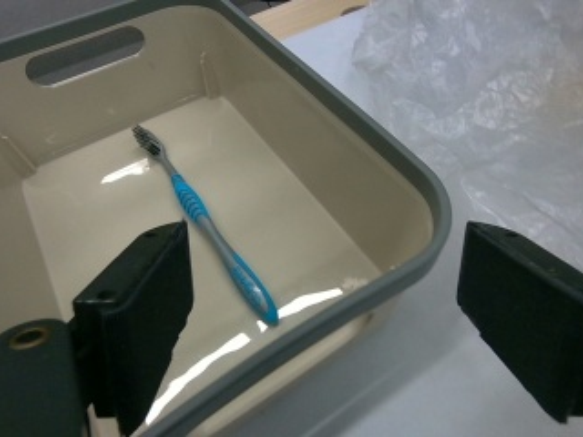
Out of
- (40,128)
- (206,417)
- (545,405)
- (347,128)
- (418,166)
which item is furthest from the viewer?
(40,128)

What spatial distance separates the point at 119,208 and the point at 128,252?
209 millimetres

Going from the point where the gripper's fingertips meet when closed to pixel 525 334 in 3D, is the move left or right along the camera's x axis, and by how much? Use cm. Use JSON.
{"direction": "right", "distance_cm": 3.5}

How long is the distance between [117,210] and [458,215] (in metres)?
0.233

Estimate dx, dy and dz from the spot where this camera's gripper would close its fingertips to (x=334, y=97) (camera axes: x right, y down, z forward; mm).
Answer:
(11, -70, 93)

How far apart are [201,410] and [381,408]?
4.44 inches

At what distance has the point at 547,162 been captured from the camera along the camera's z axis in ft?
0.948

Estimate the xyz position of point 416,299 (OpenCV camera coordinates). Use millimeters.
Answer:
(73, 48, 231)

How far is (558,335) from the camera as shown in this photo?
0.225ft

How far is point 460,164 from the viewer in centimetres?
29.0

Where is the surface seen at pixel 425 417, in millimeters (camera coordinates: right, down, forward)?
(67, 99, 195)

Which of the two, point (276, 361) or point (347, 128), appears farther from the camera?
point (347, 128)

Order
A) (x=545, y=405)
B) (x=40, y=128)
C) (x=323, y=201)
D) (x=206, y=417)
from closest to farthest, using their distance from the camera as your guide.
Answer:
(x=545, y=405)
(x=206, y=417)
(x=323, y=201)
(x=40, y=128)

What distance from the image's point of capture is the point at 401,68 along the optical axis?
0.295 meters

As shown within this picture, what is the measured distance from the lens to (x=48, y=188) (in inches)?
11.33

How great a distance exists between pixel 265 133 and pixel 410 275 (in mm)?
187

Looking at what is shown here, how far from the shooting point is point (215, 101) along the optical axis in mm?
337

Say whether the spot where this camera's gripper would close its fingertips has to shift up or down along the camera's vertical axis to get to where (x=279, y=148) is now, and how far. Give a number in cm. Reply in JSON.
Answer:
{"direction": "up", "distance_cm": 5.8}

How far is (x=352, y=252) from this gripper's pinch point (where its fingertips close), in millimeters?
139

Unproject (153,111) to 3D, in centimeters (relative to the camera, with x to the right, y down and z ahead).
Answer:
(-11.4, -8.8, 32.6)

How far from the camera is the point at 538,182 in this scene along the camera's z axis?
0.279 meters

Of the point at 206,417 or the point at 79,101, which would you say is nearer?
the point at 206,417

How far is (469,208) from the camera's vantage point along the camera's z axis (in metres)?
0.268

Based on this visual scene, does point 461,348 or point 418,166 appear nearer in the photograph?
point 418,166

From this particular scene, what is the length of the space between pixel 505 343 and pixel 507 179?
0.232 metres

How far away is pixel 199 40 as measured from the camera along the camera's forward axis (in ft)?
0.998

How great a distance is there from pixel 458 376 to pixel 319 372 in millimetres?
73
